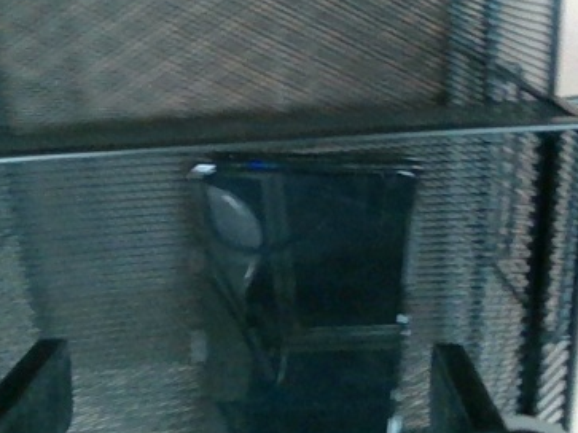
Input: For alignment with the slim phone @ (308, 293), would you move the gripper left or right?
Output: right
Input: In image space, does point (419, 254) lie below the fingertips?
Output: No.
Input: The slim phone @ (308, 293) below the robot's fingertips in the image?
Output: No.
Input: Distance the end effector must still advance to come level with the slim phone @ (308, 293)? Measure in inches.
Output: About 1.6 in.
